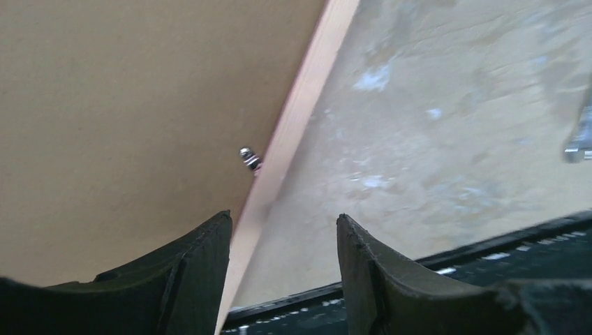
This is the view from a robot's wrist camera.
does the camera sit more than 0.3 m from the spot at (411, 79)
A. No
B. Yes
A. No

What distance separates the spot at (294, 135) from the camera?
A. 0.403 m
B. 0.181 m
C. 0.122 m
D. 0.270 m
B. 0.181 m

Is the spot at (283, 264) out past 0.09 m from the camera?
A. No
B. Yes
B. Yes

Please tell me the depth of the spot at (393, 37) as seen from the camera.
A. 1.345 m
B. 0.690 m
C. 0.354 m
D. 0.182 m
D. 0.182 m

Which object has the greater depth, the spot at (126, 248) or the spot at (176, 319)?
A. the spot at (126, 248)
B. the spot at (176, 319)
A. the spot at (126, 248)

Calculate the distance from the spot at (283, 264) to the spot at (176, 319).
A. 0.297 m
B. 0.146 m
B. 0.146 m

